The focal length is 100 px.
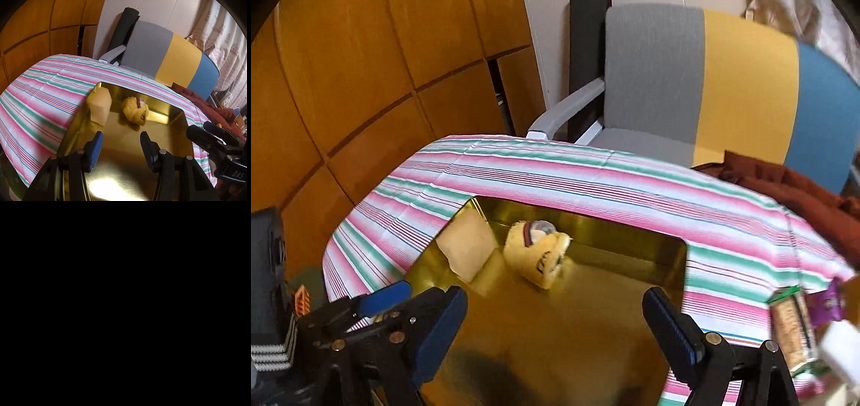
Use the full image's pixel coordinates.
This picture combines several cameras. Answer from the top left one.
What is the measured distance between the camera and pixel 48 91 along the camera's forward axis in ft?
0.792

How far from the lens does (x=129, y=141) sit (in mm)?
213

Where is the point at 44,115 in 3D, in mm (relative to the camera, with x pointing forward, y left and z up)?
(191, 204, -19)

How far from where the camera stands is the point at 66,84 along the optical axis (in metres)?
0.278

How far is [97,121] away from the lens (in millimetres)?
208

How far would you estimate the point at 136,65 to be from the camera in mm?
867

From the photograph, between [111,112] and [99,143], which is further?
[111,112]

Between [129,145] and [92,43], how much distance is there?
4.293 ft

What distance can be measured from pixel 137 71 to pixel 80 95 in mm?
732

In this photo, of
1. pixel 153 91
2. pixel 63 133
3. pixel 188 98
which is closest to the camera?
pixel 63 133

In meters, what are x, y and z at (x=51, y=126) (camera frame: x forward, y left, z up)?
(0.182, 0.169, -0.045)

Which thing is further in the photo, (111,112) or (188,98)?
(188,98)

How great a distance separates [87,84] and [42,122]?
0.192m

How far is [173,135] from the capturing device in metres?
0.253

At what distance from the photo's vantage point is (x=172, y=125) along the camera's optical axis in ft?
0.906

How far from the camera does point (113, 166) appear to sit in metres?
0.168

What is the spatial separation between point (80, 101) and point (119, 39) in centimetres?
90.6
